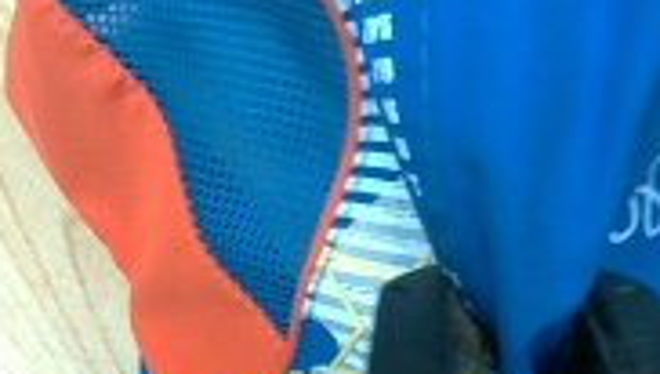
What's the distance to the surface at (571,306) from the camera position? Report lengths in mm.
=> Close to 93 mm.
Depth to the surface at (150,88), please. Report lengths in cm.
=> 15.3 cm or so.
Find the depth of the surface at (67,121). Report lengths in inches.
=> Roughly 6.5 in.
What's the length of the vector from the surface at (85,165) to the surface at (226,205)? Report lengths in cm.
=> That's roughly 3.7 cm.
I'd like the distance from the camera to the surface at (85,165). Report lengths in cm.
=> About 16.8 cm from the camera.
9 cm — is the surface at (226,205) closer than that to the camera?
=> Nope.
